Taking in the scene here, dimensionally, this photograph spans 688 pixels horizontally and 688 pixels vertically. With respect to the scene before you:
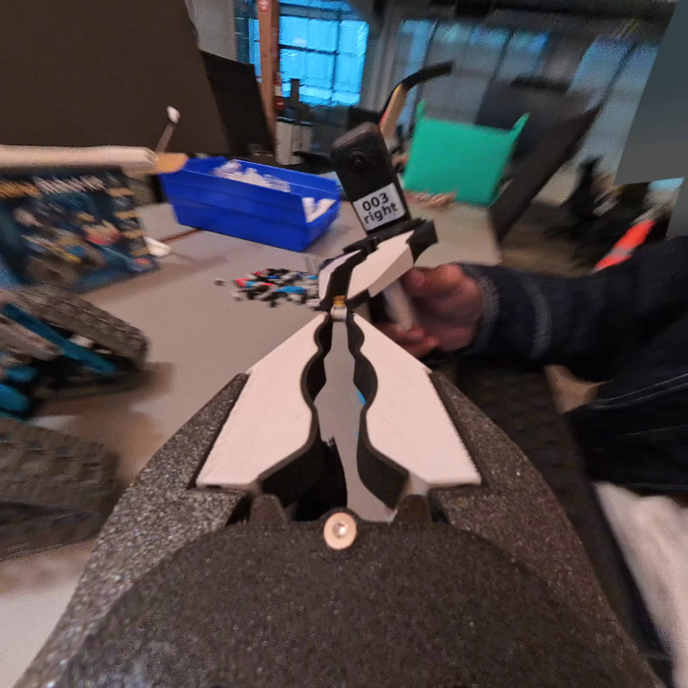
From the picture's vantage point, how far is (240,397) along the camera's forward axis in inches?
3.35

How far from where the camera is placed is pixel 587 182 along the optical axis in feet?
11.535

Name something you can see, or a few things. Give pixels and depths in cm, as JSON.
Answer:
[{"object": "kit box", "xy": [67, 230], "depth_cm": 32.4}, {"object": "grey pin", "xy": [338, 314], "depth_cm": 14.3}, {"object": "grey table", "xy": [208, 335], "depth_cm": 32.3}, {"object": "blue bin", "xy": [253, 212], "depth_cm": 51.4}]

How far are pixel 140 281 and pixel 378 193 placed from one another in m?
0.340

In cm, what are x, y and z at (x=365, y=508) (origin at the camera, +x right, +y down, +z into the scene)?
(1.5, 11.4, 19.9)

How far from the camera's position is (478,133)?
43.59 inches

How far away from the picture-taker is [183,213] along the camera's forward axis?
0.555 metres

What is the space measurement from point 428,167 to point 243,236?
1.029 metres

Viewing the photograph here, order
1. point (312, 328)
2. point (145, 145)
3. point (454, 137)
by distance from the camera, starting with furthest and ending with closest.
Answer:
point (454, 137)
point (145, 145)
point (312, 328)

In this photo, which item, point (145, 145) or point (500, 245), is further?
point (500, 245)

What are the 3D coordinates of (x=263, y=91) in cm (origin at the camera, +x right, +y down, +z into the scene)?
(-99.2, -309.4, 354.3)

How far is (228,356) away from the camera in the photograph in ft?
0.982

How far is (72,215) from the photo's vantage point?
0.324 m

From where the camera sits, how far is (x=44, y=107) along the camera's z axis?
0.300 meters

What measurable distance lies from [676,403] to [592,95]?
6909 mm

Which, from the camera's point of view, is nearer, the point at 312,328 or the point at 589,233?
the point at 312,328

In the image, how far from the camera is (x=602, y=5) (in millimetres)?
3709

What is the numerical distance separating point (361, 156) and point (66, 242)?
1.125ft
